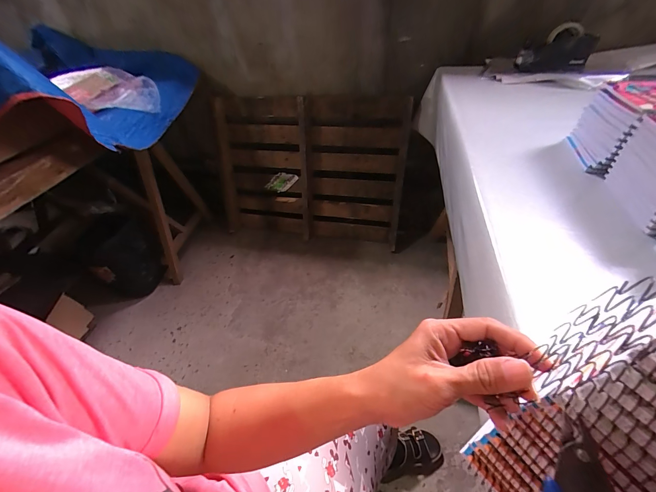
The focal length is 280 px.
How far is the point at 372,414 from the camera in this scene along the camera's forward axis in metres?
0.212

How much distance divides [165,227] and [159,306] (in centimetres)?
38.7

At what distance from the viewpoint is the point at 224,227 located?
1.620 meters

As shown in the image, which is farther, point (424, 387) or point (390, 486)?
point (390, 486)

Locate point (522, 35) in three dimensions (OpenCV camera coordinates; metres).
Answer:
(0.734, -0.796, 1.043)

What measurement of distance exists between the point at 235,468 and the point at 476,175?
1.863ft

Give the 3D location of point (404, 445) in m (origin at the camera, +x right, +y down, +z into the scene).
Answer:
(0.240, 0.627, 0.867)

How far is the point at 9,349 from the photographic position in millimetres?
161

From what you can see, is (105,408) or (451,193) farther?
(451,193)

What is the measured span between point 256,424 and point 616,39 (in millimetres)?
1506

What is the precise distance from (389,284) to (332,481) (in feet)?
3.376

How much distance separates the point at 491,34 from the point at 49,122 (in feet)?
4.852

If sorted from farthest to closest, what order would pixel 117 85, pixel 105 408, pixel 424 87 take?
pixel 424 87 → pixel 117 85 → pixel 105 408

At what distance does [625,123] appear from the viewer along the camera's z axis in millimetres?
467

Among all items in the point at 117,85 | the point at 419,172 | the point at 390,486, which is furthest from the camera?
the point at 419,172

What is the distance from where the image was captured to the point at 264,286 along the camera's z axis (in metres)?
1.409

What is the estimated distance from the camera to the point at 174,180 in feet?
4.681

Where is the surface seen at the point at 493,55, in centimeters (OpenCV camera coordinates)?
(66.0, -75.9, 110.1)

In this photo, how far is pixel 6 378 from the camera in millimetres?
159

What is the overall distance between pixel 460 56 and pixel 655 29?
22.67 inches

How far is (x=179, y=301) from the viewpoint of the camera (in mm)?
1358

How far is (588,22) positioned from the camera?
953mm

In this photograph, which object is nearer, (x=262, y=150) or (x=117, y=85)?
(x=117, y=85)
